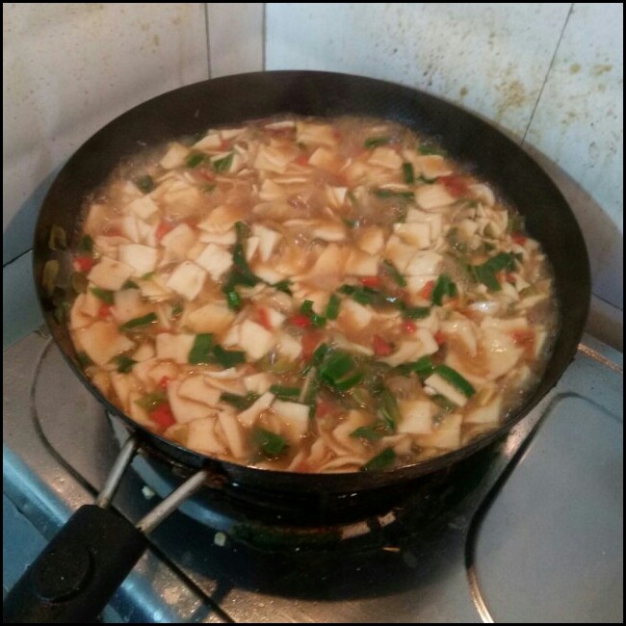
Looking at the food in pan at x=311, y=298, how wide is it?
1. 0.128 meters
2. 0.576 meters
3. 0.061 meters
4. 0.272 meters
4

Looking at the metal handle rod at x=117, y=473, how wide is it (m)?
0.006 meters

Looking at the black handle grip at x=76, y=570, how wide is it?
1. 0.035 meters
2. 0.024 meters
1

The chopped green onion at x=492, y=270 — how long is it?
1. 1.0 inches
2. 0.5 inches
1

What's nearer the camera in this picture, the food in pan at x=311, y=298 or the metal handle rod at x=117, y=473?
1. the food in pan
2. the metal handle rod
2

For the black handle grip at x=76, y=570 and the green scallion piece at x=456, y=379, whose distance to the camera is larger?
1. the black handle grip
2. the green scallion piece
2

